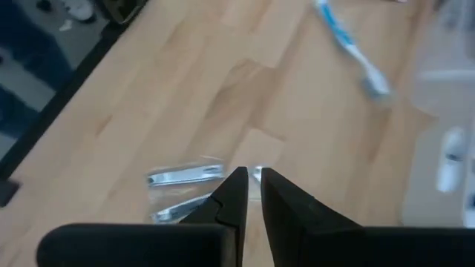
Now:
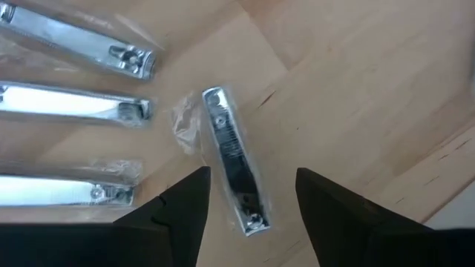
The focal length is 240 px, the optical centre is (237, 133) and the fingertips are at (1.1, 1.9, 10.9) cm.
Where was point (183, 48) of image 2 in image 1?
[232, 156]
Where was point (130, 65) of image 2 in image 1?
[215, 174]
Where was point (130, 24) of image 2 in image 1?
[207, 156]
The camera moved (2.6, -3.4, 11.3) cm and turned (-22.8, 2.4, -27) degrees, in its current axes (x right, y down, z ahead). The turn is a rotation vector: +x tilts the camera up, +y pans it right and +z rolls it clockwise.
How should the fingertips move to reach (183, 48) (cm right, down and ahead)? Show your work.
Same point in image 1: (232, 156)
Lens distortion: small
With the camera's turn undone = (232, 156) rotated by (22.8, -2.4, 27) degrees = (234, 54)
Disparity in x = 234 - 183 = 51 px
Pixels from centre = 234 - 237 = -3 px
Depth = (focal length * move right - pixels from centre * move ahead) / disparity = (240 * 2.6 - (-3) * 11.3) / 51 = (624 - (-33.9)) / 51 = 657.9 / 51 = 12.9 cm
Right of the camera = (x - centre x) * depth / focal length = (183 - 237) * 12.9 / 240 = -2.9 cm
Down from the camera = (y - centre y) * depth / focal length = (48 - 133) * 12.9 / 240 = -4.6 cm
From the fingertips = (right, down, depth) - fingertips = (-2.9, -4.6, 12.9) - (1.1, 1.9, 10.9) = (-4.0, -6.5, 2.0) cm
Between the fingers? no
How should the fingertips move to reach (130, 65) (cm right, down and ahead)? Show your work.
Same point in image 1: (215, 174)
Lens distortion: small
With the camera's turn undone = (215, 174) rotated by (22.8, -2.4, 27) degrees = (211, 63)
Disparity in x = 211 - 130 = 81 px
Pixels from centre = 211 - 237 = -26 px
Depth = (focal length * move right - pixels from centre * move ahead) / disparity = (240 * 2.6 - (-26) * 11.3) / 81 = (624 - (-293.8)) / 81 = 917.8 / 81 = 11.3 cm
Right of the camera = (x - centre x) * depth / focal length = (130 - 237) * 11.3 / 240 = -5.0 cm
Down from the camera = (y - centre y) * depth / focal length = (65 - 133) * 11.3 / 240 = -3.2 cm
From the fingertips = (right, down, depth) - fingertips = (-5.0, -3.2, 11.3) - (1.1, 1.9, 10.9) = (-6.1, -5.1, 0.4) cm
Between the fingers? no
